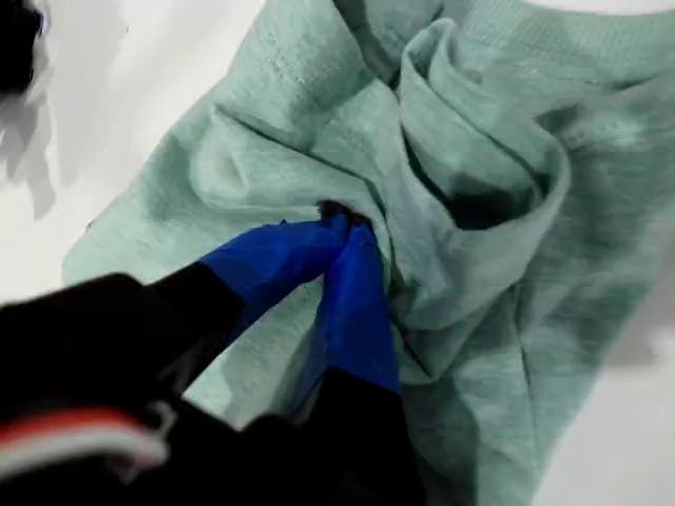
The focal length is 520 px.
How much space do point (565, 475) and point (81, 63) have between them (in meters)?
0.36

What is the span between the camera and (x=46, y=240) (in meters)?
0.32

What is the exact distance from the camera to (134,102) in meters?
0.31

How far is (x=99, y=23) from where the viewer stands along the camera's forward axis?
34.3 cm

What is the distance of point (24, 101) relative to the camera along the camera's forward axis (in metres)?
0.37

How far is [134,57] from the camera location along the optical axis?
1.038ft

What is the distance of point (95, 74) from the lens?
0.33m

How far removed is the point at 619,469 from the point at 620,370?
0.03 meters

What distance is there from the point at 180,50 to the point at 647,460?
0.29m

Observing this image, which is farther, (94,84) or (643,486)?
(94,84)

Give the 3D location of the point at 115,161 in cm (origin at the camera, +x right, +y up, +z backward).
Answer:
(-12.8, 5.4, -30.5)

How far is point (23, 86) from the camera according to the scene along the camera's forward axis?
0.38 m

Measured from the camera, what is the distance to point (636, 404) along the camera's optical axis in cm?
15.4

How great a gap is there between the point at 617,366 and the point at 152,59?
0.936ft

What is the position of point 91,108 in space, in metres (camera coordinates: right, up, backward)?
(-0.153, 0.091, -0.328)

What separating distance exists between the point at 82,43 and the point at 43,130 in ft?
0.21

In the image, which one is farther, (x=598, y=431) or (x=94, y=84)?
(x=94, y=84)

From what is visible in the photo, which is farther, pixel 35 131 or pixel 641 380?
pixel 35 131

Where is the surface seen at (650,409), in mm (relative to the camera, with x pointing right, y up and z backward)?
(92, -46, -152)

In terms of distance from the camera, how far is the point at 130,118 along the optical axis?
30.6cm

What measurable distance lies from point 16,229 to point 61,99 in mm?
91
